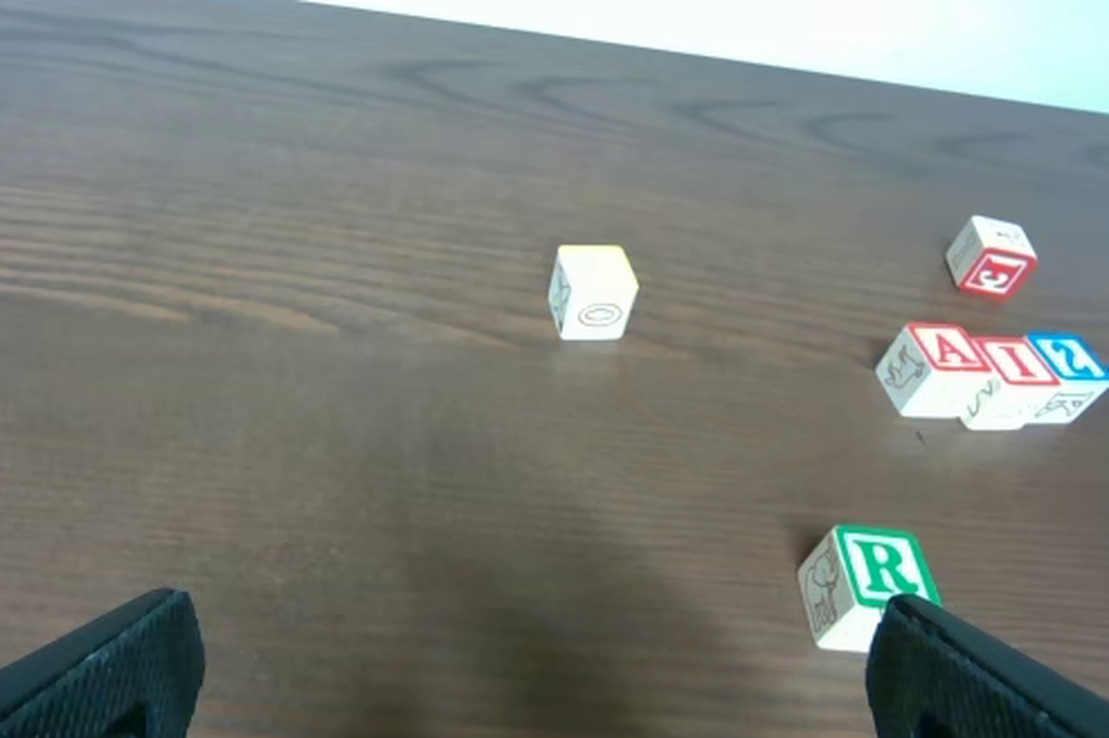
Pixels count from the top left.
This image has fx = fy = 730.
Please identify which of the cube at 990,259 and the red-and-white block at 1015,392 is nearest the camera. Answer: The red-and-white block
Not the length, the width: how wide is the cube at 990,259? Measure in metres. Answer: 0.040 m
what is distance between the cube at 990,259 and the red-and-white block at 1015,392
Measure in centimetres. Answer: 10.9 cm
